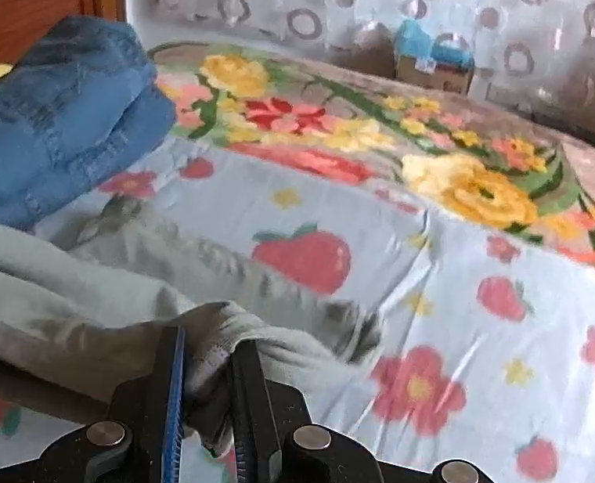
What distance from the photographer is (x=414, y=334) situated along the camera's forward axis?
33.0 centimetres

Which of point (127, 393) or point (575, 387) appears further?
point (575, 387)

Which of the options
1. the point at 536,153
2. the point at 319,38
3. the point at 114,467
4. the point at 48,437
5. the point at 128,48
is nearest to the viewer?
the point at 114,467

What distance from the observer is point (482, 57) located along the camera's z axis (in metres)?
1.806

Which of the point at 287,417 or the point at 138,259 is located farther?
the point at 138,259

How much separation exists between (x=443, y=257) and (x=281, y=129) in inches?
30.39

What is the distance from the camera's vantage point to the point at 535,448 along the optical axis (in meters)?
0.264

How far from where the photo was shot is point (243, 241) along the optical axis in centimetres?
38.2

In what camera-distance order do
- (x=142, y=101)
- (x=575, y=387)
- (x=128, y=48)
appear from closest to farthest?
(x=575, y=387) → (x=128, y=48) → (x=142, y=101)

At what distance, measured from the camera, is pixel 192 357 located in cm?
10.9

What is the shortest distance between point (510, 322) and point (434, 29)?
1789 mm

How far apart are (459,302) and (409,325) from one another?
5.2cm

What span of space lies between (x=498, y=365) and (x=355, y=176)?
27.77 inches

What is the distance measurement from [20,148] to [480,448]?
375 mm

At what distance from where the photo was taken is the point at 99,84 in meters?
0.364

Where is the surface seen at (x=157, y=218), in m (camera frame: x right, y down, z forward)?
(-0.109, -0.018, 0.366)

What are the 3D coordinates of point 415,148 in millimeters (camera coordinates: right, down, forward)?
(284, -215, 1109)

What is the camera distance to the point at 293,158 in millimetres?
1000

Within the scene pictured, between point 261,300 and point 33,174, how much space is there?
0.193 metres

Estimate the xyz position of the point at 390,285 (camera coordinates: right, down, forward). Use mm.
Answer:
(71, 33, 363)

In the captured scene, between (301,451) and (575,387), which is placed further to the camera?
(575,387)

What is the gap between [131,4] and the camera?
2.070 metres

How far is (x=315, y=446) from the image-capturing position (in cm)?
7.9
